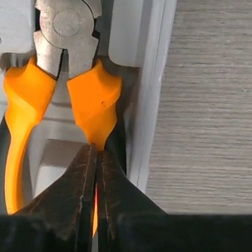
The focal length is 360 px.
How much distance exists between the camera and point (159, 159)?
0.180 m

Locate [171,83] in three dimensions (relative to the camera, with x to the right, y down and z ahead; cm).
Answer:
(2.0, -1.9, 16.1)

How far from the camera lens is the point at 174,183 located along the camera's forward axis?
187mm

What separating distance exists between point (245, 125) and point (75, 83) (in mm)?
83

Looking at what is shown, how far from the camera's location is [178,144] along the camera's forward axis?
0.577ft

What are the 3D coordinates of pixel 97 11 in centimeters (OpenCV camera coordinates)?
(-1.0, -4.1, 12.8)

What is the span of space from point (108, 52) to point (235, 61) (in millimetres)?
55

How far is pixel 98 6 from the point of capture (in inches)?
5.01

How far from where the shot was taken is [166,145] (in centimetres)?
17.6

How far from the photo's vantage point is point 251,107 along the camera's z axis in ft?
0.544

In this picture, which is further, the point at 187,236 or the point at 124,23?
the point at 124,23

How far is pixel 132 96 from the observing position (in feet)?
0.483

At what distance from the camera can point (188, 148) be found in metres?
0.177

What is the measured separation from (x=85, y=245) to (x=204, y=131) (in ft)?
0.367

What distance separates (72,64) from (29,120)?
2.8cm

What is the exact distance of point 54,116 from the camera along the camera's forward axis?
16.0 cm

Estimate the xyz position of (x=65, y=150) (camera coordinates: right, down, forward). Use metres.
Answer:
(-0.028, 0.011, 0.163)

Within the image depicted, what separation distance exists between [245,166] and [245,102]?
0.113 ft

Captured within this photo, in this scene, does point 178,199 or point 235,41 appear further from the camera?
point 178,199

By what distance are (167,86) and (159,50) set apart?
1.39 inches

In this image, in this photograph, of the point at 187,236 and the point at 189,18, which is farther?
the point at 189,18

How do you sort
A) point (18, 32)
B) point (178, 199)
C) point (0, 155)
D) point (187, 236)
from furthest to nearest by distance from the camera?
point (178, 199)
point (0, 155)
point (18, 32)
point (187, 236)

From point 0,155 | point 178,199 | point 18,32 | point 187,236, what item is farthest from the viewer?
point 178,199
